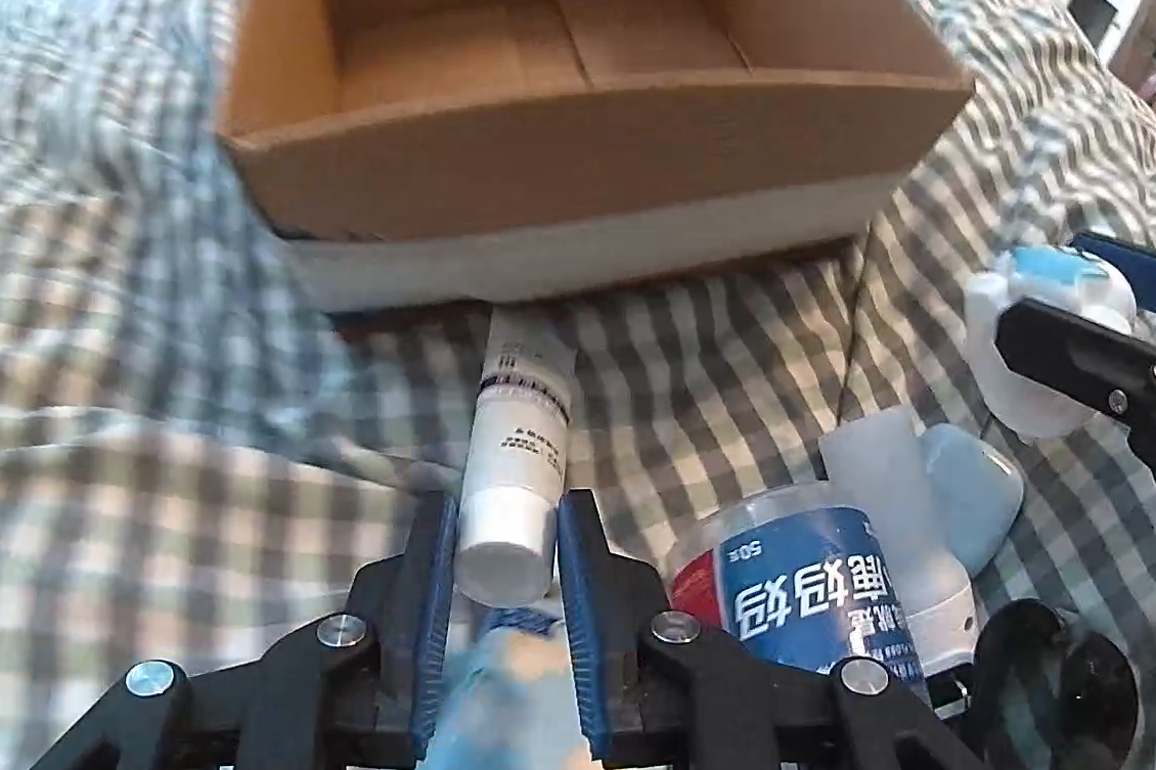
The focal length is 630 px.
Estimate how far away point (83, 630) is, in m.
0.107
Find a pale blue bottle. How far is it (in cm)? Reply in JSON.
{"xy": [962, 481], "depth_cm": 16.1}
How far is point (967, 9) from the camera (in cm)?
29.2
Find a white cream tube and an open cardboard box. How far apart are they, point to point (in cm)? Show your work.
White cream tube: at (519, 445), depth ~ 13.3 cm
Open cardboard box: at (588, 61), depth ~ 26.9 cm
Offset in the image plane ~ 15.9 cm
Depth offset = 26.9 - 13.3 = 13.6 cm
Total distance = sqrt(offset in the image plane**2 + depth offset**2) = sqrt(15.9**2 + 13.6**2) = 20.9 cm
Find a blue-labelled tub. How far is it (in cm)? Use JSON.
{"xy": [803, 593], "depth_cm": 12.3}
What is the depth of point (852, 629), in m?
0.115
